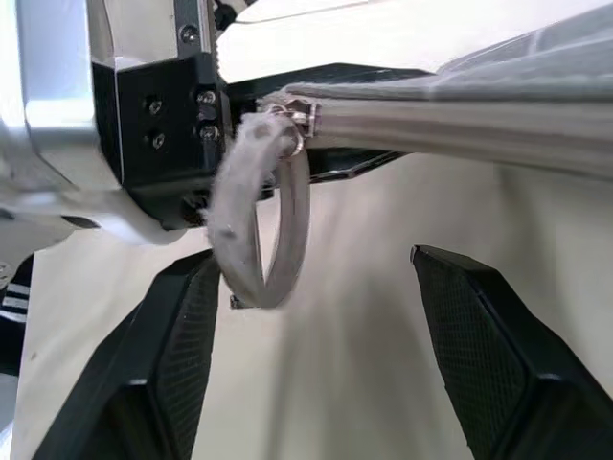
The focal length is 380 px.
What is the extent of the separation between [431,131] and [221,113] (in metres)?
0.052

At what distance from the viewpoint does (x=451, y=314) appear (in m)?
0.080

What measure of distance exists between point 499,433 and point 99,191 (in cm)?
9.9

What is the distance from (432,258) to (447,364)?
0.024 meters

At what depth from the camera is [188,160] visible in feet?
0.304

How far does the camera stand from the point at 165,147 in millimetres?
94

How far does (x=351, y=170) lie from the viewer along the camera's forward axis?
107 millimetres

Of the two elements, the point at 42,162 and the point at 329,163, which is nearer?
the point at 42,162

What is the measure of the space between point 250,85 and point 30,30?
0.052m

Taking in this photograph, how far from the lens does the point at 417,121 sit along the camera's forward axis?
0.073m

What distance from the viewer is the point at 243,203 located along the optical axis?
0.265 feet

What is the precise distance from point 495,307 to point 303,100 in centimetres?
6.0

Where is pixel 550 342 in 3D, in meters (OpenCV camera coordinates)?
(0.040, 0.018, 0.060)

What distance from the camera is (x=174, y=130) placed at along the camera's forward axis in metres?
0.093

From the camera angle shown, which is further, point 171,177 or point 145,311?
point 171,177

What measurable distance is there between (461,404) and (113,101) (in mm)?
103

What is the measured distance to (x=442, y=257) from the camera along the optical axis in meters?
0.086

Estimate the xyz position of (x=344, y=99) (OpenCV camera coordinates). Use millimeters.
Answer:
(9, -28, 82)

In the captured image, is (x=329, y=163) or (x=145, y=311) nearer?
(x=145, y=311)

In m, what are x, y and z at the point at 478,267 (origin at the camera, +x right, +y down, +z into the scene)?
(0.035, 0.008, 0.075)

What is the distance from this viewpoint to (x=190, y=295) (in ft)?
0.232
